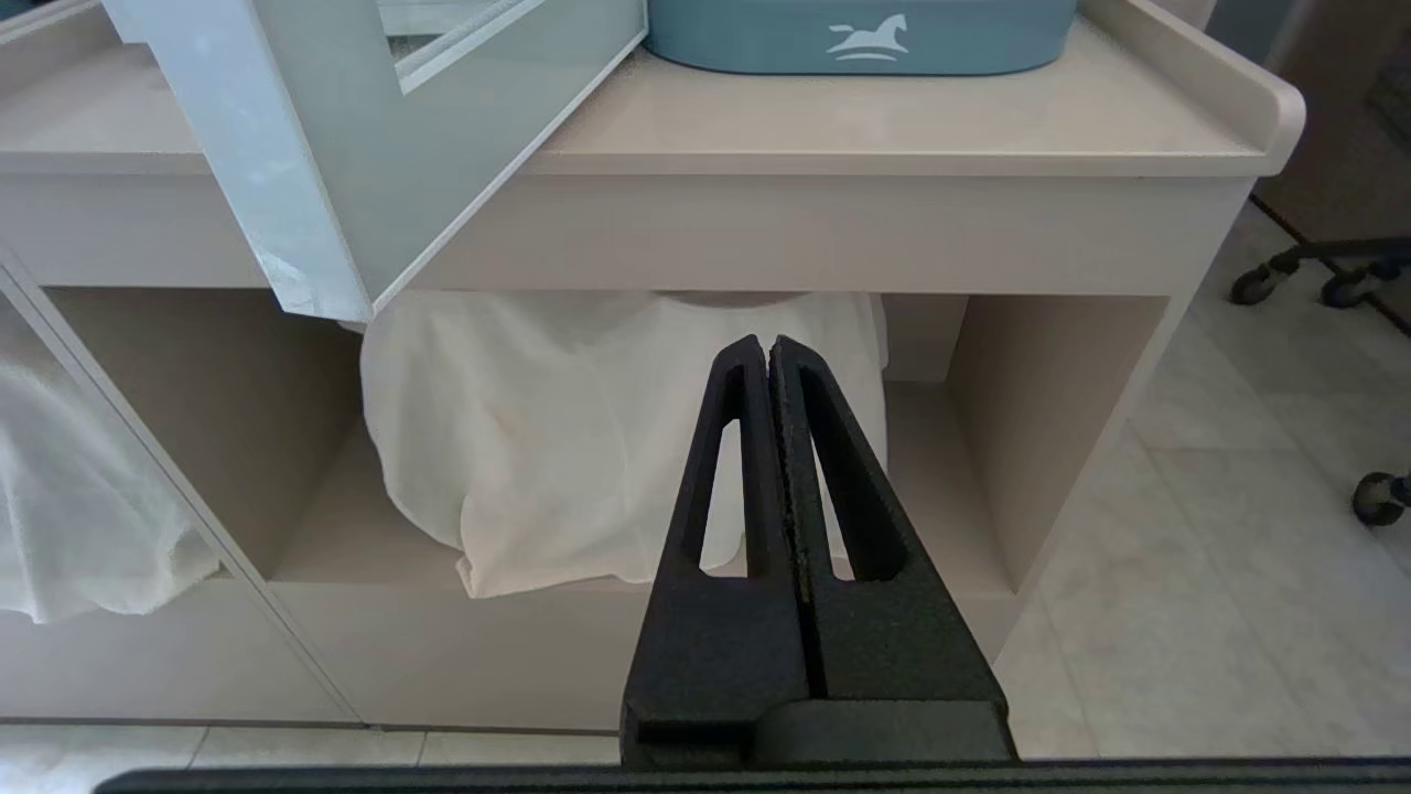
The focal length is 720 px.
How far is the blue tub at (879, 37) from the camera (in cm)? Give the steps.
True span ≈ 30.3 cm
Edge pixels: (649, 37), (1066, 37)
Span in pixels = 1066 - 649 = 417 px
Depth = focal length · true span / span in pixels = 720 · 30.3 / 417 = 52.3 cm
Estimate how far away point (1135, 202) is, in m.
0.440
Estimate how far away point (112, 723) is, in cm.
104.8
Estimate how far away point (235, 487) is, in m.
0.725
